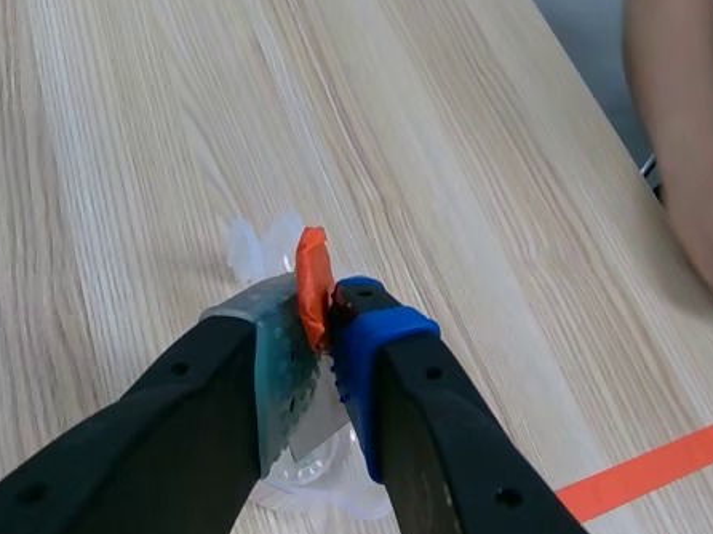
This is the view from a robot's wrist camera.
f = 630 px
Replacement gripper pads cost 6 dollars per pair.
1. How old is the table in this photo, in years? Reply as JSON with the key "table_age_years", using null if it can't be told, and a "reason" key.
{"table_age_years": null, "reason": "The photo can't show how old the table is."}
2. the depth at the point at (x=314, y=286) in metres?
0.119
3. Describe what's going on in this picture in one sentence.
A gripper with black fingers holds a small orange object above some clear plastic on a light wood-grain surface, with part of a person's arm at the right.
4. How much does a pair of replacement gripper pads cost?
A pair of replacement gripper pads costs 6 dollars.
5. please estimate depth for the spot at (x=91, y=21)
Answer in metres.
0.417
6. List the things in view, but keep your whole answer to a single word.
Gripper
